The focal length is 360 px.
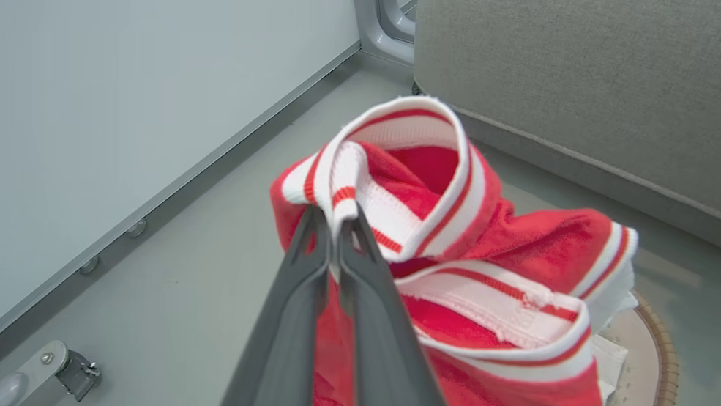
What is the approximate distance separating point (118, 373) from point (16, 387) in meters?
0.116

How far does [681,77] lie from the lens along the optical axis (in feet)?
1.057

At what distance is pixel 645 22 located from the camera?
317mm

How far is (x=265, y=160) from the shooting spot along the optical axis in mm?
664

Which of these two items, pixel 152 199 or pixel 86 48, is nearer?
pixel 86 48

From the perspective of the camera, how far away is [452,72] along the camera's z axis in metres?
0.476

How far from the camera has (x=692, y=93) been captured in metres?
0.324

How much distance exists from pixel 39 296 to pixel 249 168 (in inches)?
14.92

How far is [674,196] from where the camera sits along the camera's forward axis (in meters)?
0.395

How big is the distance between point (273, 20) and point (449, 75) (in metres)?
0.292

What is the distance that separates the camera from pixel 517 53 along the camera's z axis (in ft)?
1.322

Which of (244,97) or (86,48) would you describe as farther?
(244,97)

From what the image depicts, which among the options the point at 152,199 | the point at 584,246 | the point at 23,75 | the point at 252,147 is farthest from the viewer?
the point at 252,147

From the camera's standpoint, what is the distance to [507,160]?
1.926ft

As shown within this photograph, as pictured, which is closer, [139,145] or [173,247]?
[139,145]

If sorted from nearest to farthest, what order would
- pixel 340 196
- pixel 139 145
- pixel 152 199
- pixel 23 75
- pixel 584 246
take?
pixel 340 196, pixel 584 246, pixel 23 75, pixel 139 145, pixel 152 199

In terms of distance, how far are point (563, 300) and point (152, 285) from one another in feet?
1.909

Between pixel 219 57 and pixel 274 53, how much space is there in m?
0.103

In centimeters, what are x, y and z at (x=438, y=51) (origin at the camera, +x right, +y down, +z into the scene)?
(10.2, -19.9, 47.3)

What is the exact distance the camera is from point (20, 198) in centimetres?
39.2

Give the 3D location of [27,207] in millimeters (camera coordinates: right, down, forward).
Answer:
(-423, 6, 402)

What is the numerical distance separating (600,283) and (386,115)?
0.084 m

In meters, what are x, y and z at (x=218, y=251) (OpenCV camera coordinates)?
(-0.229, 0.077, 0.559)
